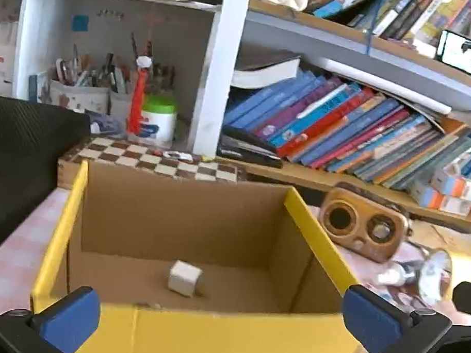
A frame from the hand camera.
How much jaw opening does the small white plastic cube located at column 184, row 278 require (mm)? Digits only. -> 33
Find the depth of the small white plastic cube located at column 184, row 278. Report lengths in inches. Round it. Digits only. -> 16
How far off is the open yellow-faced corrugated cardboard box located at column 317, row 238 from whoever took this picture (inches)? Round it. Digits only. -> 14
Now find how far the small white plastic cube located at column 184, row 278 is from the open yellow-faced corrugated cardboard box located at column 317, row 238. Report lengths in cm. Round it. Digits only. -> 14
